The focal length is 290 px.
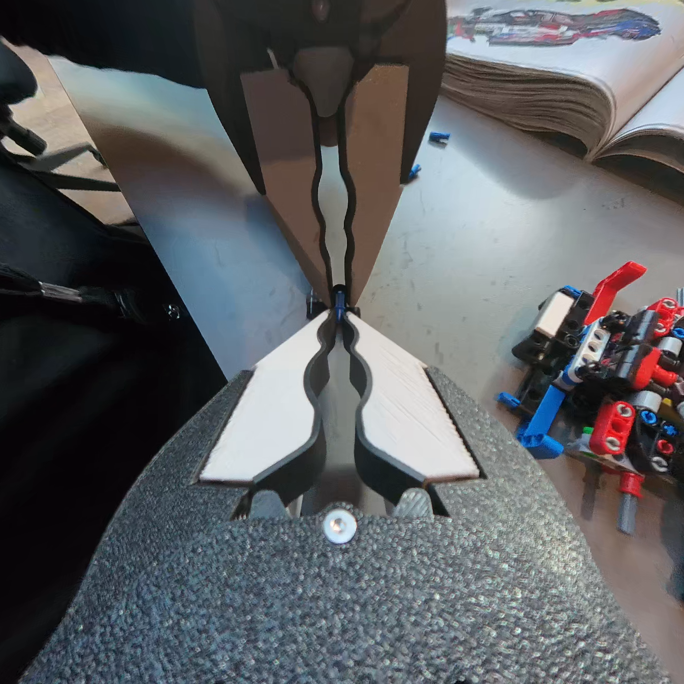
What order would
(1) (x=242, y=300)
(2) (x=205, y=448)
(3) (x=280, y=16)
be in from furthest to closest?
(1) (x=242, y=300) → (3) (x=280, y=16) → (2) (x=205, y=448)

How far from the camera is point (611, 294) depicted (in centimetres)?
16.2

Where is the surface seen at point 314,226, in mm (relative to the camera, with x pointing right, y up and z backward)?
(-13, 54, -133)

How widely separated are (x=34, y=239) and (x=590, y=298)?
295mm

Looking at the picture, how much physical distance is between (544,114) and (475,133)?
4.7 centimetres

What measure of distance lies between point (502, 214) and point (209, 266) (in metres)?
0.202

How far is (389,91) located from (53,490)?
0.712 feet

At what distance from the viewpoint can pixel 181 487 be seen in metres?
0.061

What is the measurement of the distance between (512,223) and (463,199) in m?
0.038

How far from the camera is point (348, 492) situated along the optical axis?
0.439 feet

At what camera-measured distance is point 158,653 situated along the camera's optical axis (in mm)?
38

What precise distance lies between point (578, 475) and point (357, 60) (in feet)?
0.662

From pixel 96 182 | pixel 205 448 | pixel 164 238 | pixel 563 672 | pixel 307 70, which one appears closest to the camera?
pixel 563 672

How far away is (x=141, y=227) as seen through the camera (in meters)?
0.205

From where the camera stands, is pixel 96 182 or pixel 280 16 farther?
pixel 96 182

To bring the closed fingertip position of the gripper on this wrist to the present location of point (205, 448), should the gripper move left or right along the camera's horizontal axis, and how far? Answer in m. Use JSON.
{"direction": "left", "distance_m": 0.032}

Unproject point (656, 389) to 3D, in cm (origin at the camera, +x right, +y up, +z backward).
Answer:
(13.4, -2.0, -12.2)

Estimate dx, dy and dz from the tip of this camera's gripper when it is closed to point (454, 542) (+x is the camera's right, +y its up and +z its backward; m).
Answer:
(0.020, -0.049, 0.103)

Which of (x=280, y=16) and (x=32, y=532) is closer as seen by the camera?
(x=280, y=16)

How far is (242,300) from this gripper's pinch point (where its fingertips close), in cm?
6.7

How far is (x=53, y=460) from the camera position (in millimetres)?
124

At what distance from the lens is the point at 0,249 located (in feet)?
0.429

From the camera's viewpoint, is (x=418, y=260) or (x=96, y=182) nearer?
(x=418, y=260)

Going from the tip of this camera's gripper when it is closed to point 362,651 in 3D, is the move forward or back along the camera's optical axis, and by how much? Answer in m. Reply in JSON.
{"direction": "back", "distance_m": 0.114}

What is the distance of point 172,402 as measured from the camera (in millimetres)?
180

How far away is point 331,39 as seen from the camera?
10.5cm

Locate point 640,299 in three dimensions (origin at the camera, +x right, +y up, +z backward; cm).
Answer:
(17.5, 2.5, -16.9)
